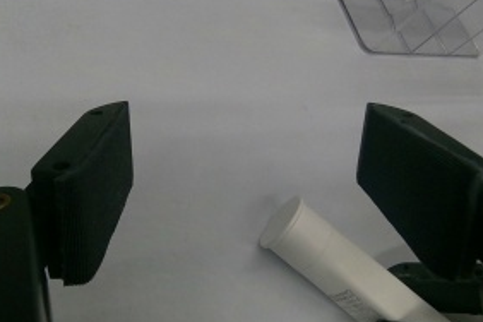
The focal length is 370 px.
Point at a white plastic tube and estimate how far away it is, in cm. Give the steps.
Position in the image: (358, 283)
Edge pixels: (335, 302), (370, 259)
Apparent size = √((370 - 335)² + (302 - 259)²) = 55 px
Physical size ≈ 2.3 cm
Distance from the camera = focal length · physical size / apparent size = 370 · 2.3 / 55 = 15.5 cm
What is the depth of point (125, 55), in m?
0.192
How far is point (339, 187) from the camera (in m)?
0.197
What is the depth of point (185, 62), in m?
0.203
